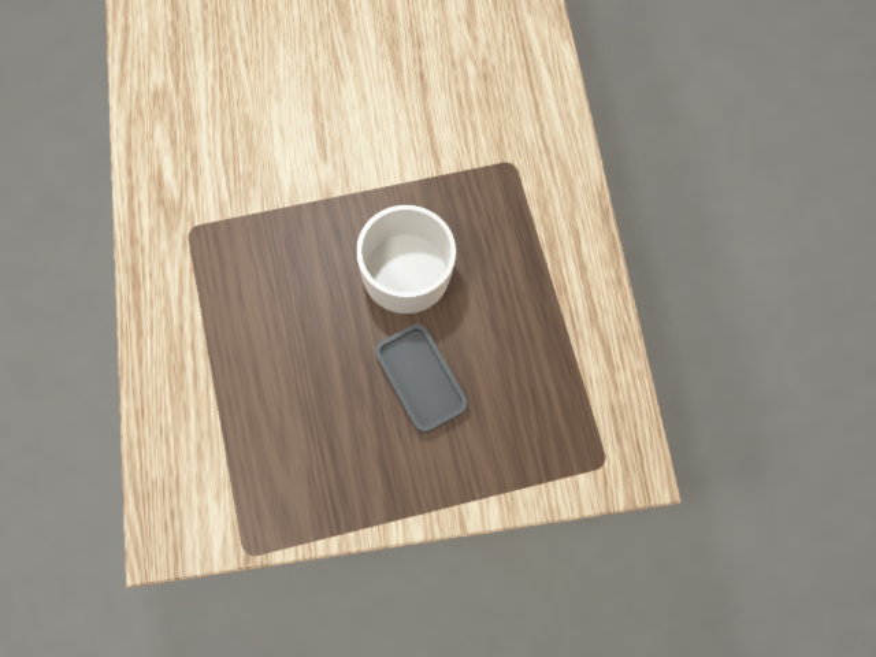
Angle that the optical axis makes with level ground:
73°
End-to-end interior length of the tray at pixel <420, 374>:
9.1 centimeters
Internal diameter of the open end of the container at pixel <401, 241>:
8.6 centimeters
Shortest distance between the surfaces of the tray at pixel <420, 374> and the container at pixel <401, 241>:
1.5 centimeters
